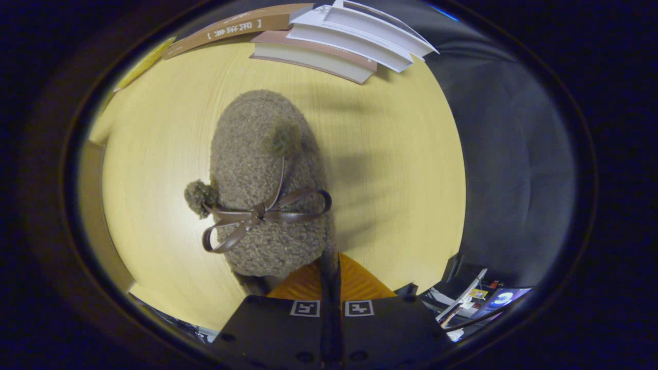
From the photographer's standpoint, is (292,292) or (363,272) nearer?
(292,292)

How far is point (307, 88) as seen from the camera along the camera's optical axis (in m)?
0.165

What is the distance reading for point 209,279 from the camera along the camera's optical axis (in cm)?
12.6

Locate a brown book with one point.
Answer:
(231, 28)

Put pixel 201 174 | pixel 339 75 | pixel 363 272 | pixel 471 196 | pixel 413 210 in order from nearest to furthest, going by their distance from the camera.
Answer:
pixel 363 272
pixel 201 174
pixel 339 75
pixel 413 210
pixel 471 196

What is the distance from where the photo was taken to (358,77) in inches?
6.86

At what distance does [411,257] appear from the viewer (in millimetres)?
235

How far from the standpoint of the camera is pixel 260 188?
84 mm

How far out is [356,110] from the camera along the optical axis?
0.190 metres

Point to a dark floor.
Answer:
(514, 164)

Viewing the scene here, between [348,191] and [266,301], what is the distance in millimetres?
148

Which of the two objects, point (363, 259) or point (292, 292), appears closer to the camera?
point (292, 292)

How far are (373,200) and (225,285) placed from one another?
0.706 feet

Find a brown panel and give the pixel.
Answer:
(95,216)

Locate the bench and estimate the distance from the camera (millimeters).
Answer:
[391,170], 210 millimeters

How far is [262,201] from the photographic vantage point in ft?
0.273

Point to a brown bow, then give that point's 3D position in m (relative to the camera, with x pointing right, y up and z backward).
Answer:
(260,216), at (-0.037, -0.015, -0.080)

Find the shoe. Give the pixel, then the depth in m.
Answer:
(268, 179), 0.086 m

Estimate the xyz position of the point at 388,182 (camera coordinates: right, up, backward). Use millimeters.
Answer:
(73, 14, -208)

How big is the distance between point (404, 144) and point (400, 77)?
0.559 ft

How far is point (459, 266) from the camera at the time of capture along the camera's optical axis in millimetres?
278

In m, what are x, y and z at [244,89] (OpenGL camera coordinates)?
(-0.100, 0.134, -0.138)

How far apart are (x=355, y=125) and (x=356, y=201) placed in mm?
106
